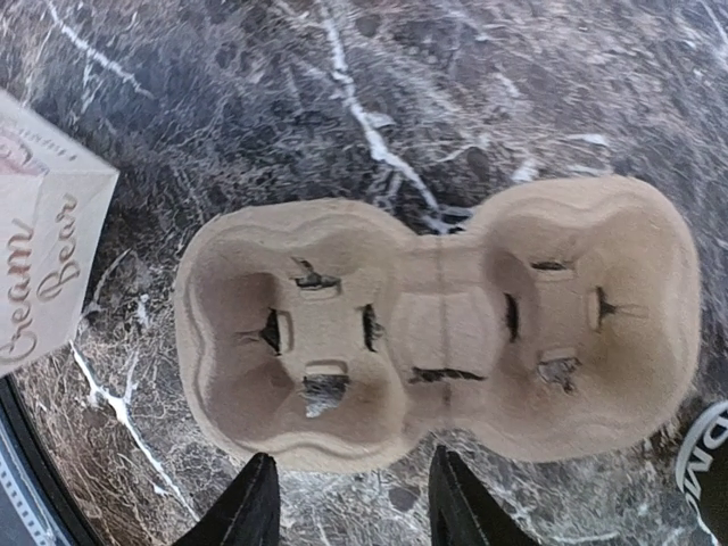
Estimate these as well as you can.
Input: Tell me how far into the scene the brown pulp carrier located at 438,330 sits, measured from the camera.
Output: 0.130 m
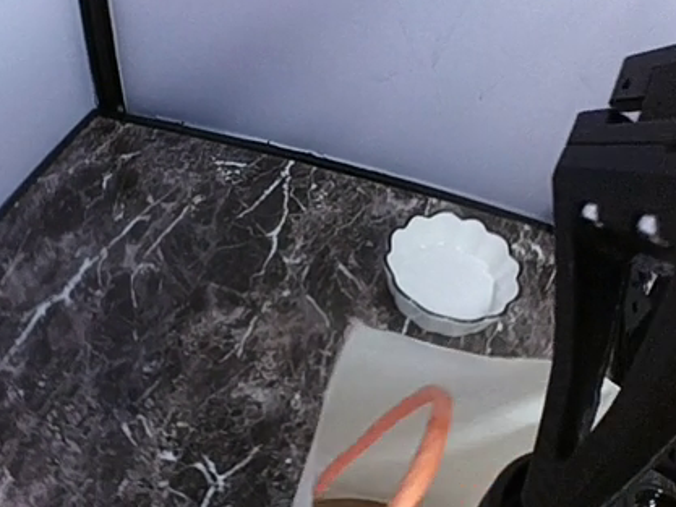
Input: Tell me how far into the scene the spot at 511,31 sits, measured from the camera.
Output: 0.556 m
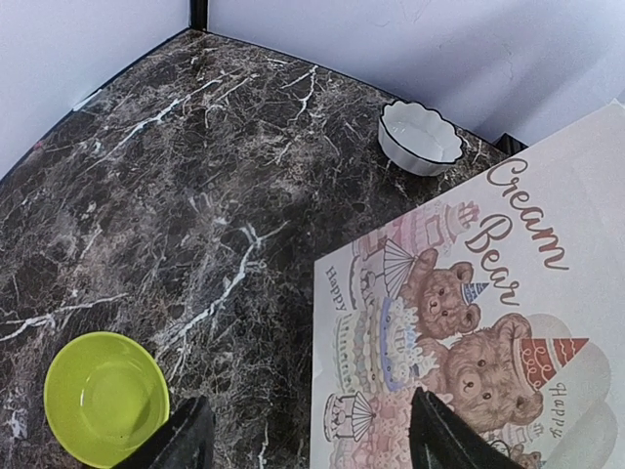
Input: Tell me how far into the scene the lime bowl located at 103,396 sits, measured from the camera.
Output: 0.238 m
